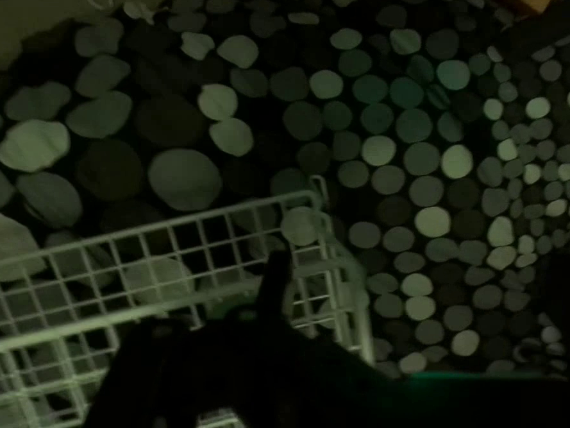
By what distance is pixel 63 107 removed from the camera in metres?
0.644

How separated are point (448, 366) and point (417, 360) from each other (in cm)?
5.3

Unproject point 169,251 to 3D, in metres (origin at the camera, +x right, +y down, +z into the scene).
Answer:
(-0.143, 0.048, 0.605)

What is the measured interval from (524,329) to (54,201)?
0.680m

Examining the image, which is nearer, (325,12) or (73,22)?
(325,12)

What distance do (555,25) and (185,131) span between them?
50.0 centimetres

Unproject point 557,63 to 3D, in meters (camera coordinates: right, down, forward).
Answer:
(0.365, -0.203, 0.604)

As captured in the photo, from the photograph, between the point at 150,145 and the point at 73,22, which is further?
the point at 73,22

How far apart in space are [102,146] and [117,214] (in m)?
0.087

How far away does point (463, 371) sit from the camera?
71.1 cm

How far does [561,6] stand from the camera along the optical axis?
1.941ft

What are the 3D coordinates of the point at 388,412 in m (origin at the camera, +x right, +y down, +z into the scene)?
(0.017, 0.032, 0.074)

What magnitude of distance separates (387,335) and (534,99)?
0.393 metres

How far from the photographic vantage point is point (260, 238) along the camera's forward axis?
61.4cm

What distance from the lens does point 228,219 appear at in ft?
1.940

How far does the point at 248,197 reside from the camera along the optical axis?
0.610 m

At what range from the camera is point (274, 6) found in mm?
679

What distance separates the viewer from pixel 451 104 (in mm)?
601

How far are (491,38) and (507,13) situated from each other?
0.159 feet

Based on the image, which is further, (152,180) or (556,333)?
(556,333)

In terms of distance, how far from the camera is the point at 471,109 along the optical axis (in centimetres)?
60.4
